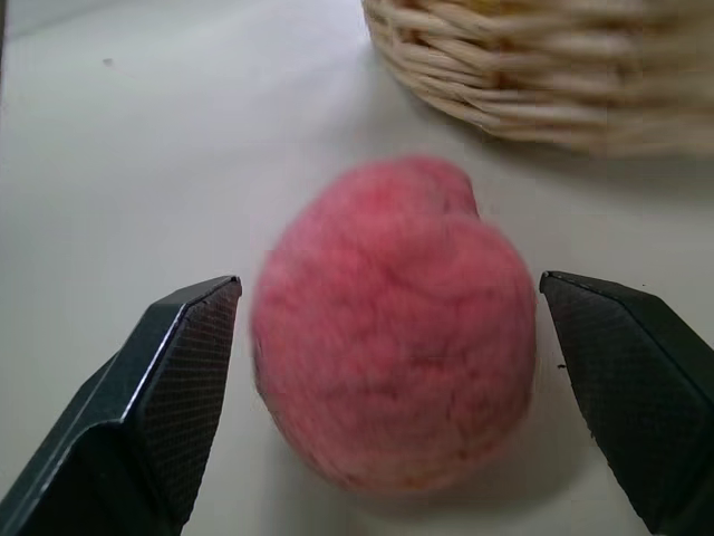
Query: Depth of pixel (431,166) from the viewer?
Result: 9.5 centimetres
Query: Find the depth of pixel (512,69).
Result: 12.0 centimetres
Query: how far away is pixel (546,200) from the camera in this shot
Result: 13.3 centimetres
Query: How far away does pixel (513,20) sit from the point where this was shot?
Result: 11.1 centimetres
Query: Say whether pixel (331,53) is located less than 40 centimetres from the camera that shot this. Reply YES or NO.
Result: YES
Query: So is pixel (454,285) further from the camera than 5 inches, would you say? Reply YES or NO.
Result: NO
